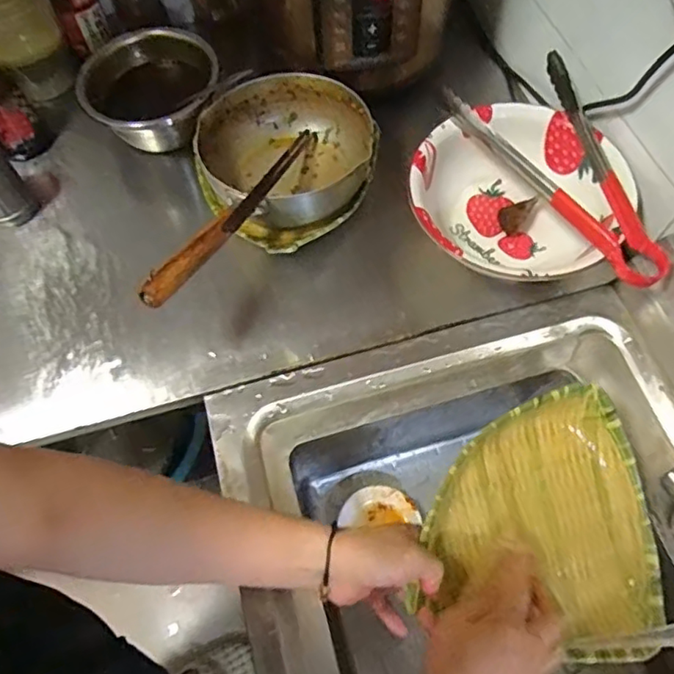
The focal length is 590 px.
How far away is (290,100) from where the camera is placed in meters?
0.72

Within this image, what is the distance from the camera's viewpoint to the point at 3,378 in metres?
0.62

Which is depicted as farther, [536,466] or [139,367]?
[139,367]

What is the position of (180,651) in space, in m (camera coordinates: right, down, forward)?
(-0.315, 0.633, 1.229)

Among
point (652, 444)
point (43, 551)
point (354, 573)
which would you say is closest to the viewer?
point (43, 551)

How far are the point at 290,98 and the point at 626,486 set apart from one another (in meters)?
0.56

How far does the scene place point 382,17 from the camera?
0.64m

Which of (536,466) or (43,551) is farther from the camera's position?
(536,466)

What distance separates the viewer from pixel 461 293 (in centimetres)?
66.0

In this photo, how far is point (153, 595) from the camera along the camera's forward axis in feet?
4.06

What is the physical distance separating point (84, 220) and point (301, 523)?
0.47 metres

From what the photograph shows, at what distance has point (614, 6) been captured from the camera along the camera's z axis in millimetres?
729

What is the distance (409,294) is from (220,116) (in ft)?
1.04

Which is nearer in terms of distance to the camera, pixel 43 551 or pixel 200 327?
pixel 43 551

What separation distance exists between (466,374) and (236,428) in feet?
0.79

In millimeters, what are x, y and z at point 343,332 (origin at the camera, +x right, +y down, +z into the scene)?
(7, -5, 651)

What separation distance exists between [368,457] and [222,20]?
64.7 cm

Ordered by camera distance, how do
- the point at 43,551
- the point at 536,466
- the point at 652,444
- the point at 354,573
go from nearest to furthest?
the point at 43,551 < the point at 354,573 < the point at 536,466 < the point at 652,444

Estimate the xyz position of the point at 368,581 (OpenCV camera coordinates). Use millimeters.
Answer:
(23, 176, 440)

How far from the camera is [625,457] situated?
526 millimetres

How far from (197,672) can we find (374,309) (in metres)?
0.87

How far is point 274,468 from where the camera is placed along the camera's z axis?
587mm

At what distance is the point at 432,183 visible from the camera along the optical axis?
659 mm
